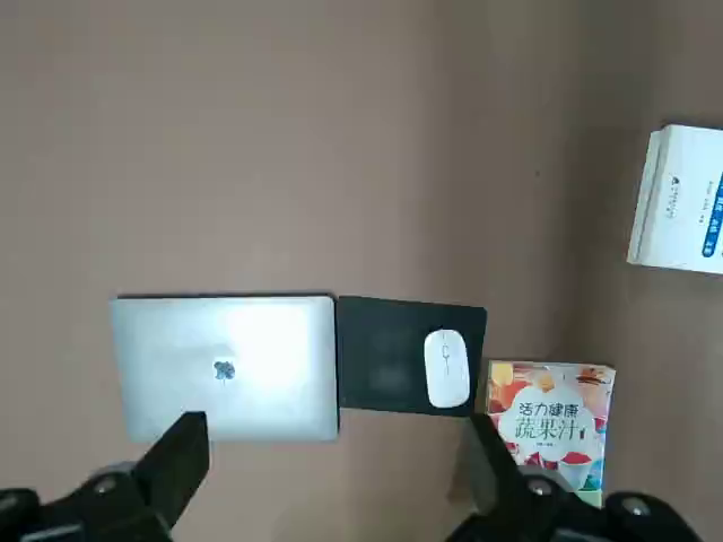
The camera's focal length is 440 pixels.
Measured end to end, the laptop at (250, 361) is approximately 30.7 centimeters.
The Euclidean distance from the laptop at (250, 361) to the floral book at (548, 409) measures 42.4 centimeters.
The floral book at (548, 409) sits 61.6 centimeters from the camera.
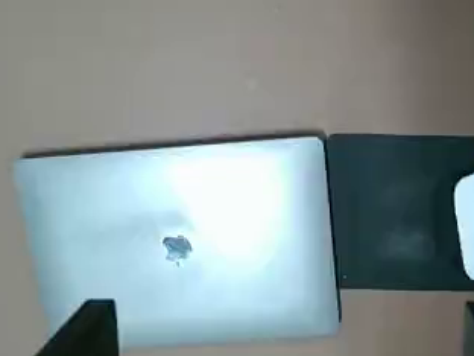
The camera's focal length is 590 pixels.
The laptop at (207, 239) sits 59.0 centimeters from the camera.
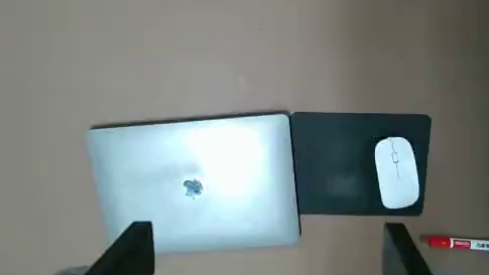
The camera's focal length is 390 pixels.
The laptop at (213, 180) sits 59.6 centimeters from the camera.
